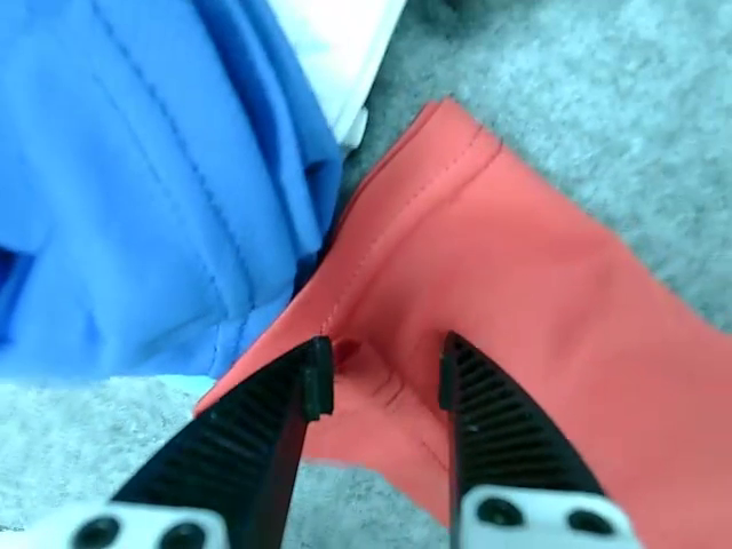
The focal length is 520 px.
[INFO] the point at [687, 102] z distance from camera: 0.12 m.
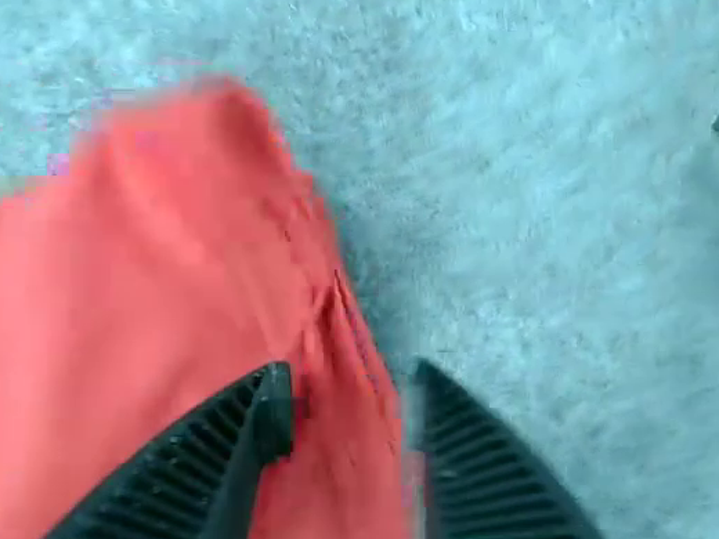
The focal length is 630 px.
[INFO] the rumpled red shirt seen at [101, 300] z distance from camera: 0.16 m.
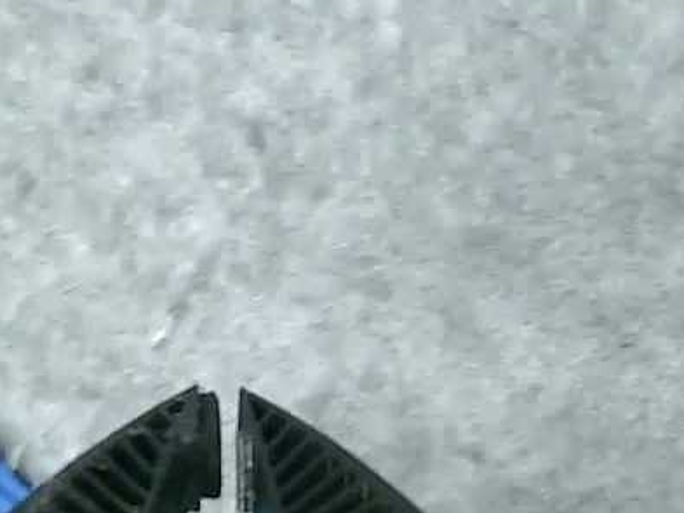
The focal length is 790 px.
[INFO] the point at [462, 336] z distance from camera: 0.18 m.
